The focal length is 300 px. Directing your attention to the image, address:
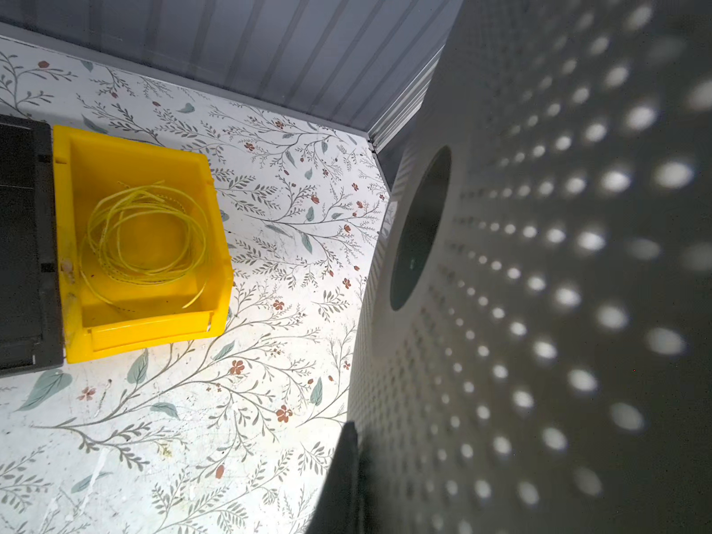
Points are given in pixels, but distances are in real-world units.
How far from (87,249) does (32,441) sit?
151 millimetres

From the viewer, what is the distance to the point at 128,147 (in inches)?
11.49

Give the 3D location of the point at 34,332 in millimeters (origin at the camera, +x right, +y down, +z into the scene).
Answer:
(-236, 45, 229)

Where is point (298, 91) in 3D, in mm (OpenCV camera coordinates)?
(-110, -318, 585)

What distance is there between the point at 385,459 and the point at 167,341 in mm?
288

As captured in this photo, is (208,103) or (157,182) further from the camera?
(208,103)

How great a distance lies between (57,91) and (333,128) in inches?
16.70

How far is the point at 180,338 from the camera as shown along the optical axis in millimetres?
296

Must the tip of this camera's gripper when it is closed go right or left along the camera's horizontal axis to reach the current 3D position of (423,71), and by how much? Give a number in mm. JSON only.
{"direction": "right", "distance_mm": 145}

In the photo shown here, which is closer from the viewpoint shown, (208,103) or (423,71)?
(208,103)

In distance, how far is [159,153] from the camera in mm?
309

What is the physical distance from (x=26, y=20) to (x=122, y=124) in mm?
148

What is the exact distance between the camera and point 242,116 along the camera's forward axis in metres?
0.501

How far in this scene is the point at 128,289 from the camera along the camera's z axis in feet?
1.013

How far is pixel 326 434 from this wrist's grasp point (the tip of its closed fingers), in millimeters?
321

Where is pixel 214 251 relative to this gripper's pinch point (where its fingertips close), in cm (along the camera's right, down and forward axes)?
(-14.6, -6.6, 21.6)

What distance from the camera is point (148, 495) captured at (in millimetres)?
264

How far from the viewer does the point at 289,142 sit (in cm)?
54.5

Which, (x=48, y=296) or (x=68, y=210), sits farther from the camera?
(x=68, y=210)

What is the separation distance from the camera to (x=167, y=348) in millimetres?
314

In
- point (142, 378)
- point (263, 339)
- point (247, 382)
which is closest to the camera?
point (142, 378)

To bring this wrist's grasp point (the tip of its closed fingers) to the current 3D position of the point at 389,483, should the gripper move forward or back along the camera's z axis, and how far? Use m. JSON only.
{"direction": "back", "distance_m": 0.027}

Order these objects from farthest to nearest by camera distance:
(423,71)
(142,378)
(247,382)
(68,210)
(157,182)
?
(423,71)
(247,382)
(157,182)
(142,378)
(68,210)

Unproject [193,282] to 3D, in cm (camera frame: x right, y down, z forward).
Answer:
(-17.7, 1.6, 33.6)

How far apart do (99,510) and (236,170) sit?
0.377 m

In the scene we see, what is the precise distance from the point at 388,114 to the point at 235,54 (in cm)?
36.2

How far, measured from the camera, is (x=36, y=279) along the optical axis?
9.08 inches
